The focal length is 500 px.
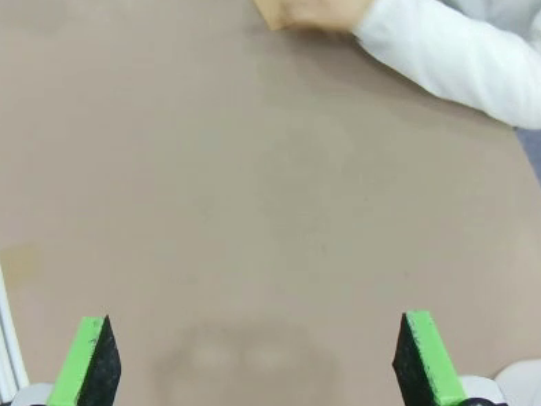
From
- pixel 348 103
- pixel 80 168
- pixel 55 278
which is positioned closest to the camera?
pixel 55 278

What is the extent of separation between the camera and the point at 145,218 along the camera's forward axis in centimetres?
48.5

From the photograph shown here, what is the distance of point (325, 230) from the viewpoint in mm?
497

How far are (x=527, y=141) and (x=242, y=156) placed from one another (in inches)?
58.53

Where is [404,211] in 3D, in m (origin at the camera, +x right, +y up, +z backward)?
(0.139, -0.009, -0.510)

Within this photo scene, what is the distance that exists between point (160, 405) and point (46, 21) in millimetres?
459

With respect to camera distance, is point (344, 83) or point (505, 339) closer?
point (505, 339)

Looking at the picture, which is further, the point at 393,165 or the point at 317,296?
the point at 393,165

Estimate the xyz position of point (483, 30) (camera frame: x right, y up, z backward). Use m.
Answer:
(0.238, 0.189, -0.498)

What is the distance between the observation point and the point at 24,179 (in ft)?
1.591

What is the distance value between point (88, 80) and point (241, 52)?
0.176 metres

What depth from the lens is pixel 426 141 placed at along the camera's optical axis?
0.537 meters

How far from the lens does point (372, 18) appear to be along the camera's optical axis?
0.497m

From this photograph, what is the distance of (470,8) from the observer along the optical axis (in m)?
0.600

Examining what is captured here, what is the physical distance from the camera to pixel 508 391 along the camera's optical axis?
0.418 meters

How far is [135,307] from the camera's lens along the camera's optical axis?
18.06 inches

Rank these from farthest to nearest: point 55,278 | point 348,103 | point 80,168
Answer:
point 348,103 > point 80,168 > point 55,278

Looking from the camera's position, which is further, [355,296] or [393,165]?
[393,165]

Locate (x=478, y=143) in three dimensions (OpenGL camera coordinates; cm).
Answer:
(24.1, 6.7, -54.3)

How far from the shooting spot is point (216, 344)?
1.494ft

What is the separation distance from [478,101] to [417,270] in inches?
7.99

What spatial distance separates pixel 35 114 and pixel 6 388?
0.344 metres

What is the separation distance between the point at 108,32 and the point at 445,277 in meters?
0.467
